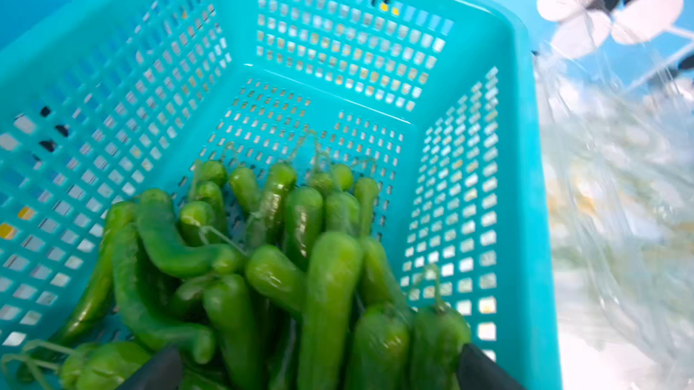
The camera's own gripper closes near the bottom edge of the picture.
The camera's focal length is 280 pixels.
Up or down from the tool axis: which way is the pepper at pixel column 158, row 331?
Down
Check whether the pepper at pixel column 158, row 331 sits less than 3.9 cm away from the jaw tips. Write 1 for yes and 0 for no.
0
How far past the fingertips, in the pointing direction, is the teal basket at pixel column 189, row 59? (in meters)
0.217 m
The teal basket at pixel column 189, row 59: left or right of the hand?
Left
